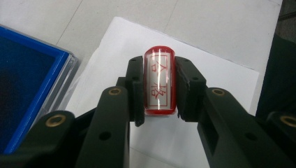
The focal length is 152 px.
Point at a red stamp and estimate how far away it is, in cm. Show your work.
Location: (158, 82)
Opposite edges: (159, 45), (160, 114)
Size in pixels = √((160 − 159)² + (114 − 45)²) = 69 px
Actual size ≈ 4.7 cm
Depth = focal length × actual size / size in pixels = 152 × 4.7 / 69 = 10.4 cm
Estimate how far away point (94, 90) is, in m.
0.136
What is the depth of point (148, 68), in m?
0.105
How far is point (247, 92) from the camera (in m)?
0.142
